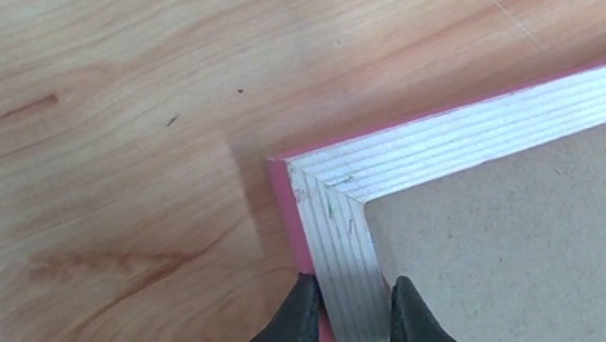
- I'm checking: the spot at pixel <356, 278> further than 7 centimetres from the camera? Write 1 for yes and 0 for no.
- 1
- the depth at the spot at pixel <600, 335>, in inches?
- 7 inches
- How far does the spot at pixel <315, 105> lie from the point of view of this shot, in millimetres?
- 159 millimetres
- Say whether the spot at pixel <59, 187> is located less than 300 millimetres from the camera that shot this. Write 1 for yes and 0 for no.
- 1
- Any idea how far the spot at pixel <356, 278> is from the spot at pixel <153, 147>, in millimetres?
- 53 millimetres
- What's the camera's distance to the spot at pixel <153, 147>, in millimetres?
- 150 millimetres
